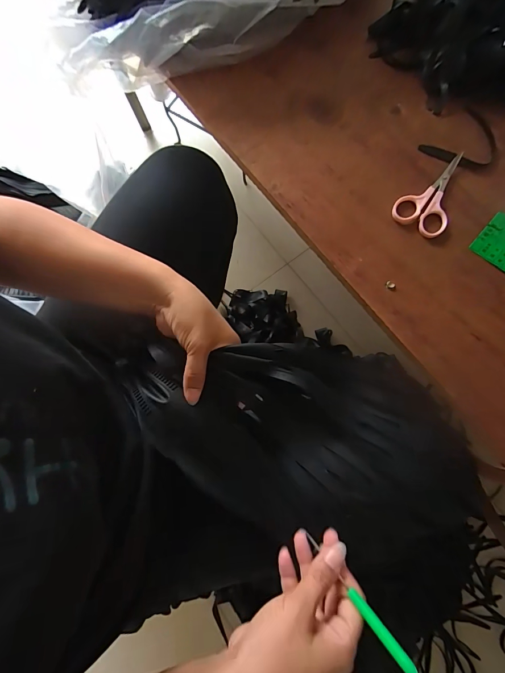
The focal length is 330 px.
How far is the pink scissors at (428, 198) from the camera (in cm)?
38.6
